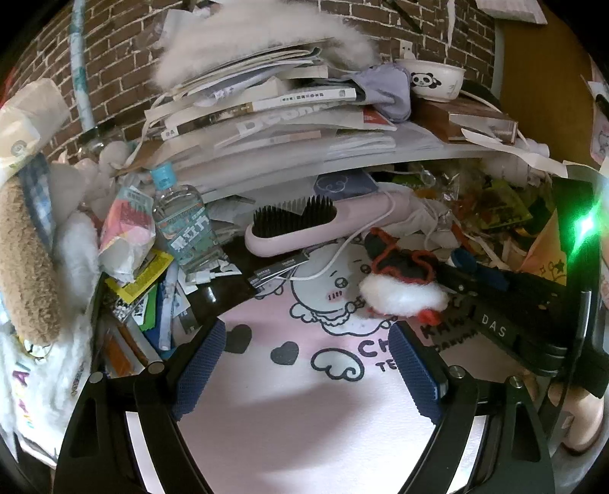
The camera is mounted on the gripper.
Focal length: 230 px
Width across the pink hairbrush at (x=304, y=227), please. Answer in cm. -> That'd be about 4.5 centimeters.
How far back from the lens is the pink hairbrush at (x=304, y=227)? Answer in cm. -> Close to 22.5 centimeters.
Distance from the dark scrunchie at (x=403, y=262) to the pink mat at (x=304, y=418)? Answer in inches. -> The distance is about 5.3 inches.
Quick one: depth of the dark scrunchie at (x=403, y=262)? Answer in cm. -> 16.5 centimeters, roughly.
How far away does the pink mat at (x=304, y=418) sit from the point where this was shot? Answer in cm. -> The depth is 13.6 centimeters.
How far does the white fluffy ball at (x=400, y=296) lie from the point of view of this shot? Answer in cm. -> The camera is 15.8 centimeters from the white fluffy ball at (x=400, y=296).
